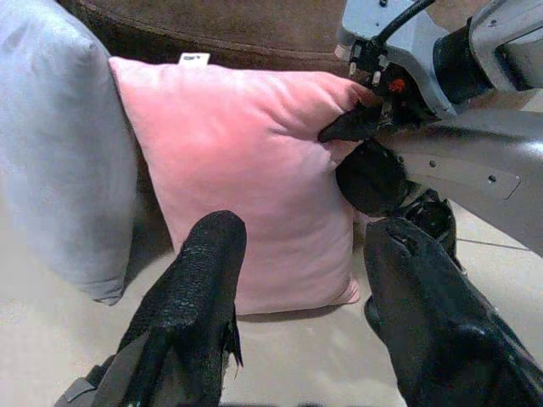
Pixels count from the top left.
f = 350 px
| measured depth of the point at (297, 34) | 0.349 m |
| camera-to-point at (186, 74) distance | 0.330 m |
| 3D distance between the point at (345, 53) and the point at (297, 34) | 0.112 m |
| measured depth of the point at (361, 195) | 0.385 m |
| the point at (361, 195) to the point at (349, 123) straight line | 0.101 m |
